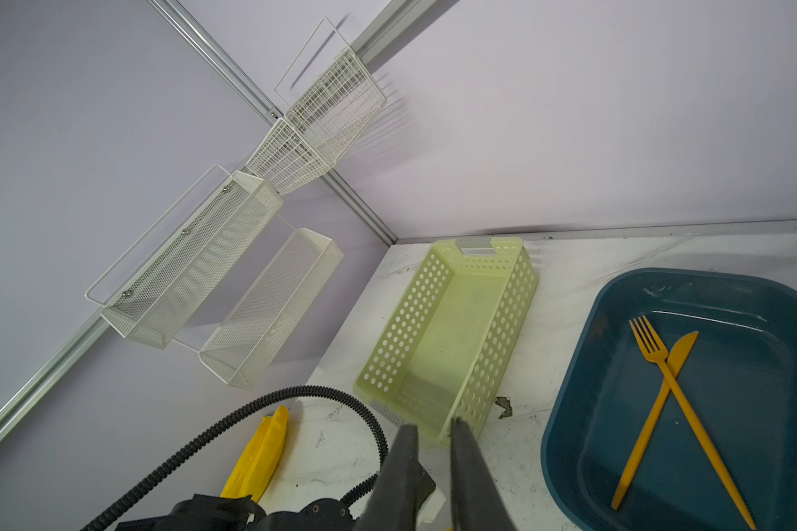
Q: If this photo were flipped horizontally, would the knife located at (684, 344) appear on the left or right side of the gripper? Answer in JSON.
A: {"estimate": "left"}
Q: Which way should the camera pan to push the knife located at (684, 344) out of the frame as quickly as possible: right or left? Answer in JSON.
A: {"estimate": "left"}
